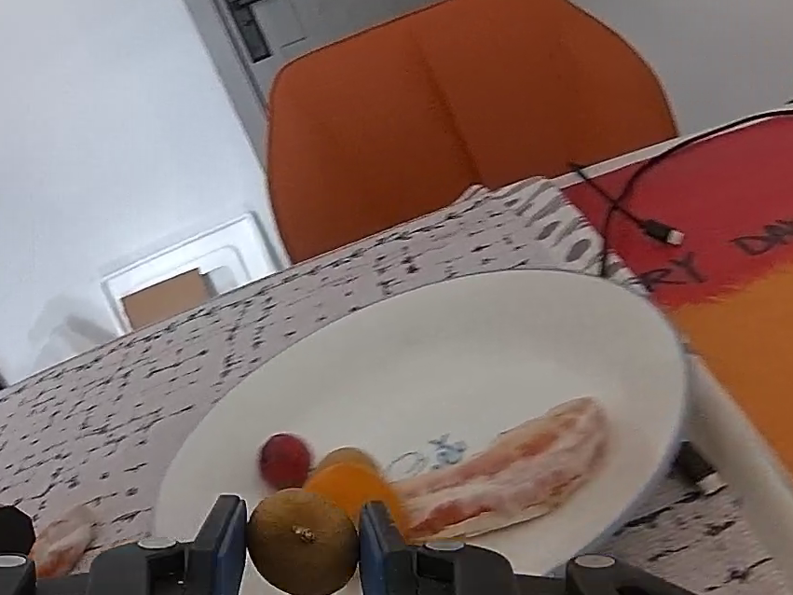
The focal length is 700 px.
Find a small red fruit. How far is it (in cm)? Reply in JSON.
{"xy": [284, 462], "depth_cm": 28.4}
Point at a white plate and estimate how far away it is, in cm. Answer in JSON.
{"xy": [418, 377], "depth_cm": 31.4}
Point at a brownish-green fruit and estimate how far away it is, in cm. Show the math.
Pixel: (299, 537)
Edge pixels: (278, 588), (326, 499)
Apparent size = sqrt((326 - 278)**2 + (588 - 499)**2) = 101 px
Physical size ~ 1.8 cm
Distance from the camera = focal length * physical size / apparent size = 700 * 1.8 / 101 = 12.5 cm
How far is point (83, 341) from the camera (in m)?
1.783
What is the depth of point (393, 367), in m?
0.321
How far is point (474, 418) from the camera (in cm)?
28.1
